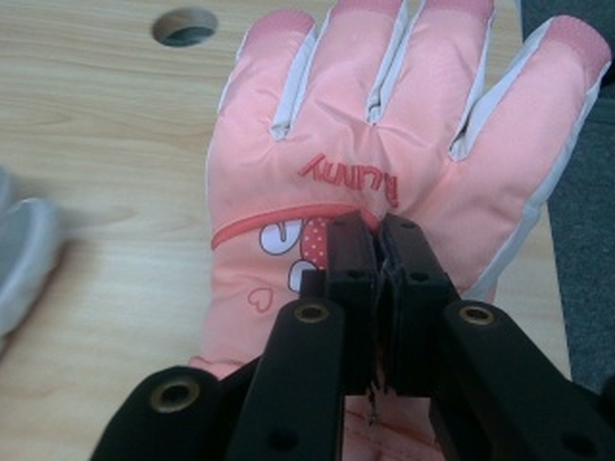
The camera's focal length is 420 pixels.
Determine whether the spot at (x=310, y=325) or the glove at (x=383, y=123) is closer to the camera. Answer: The spot at (x=310, y=325).
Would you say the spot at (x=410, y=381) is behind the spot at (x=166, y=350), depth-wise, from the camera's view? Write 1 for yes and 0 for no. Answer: 0
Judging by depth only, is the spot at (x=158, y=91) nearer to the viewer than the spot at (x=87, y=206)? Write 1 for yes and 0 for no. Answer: 0
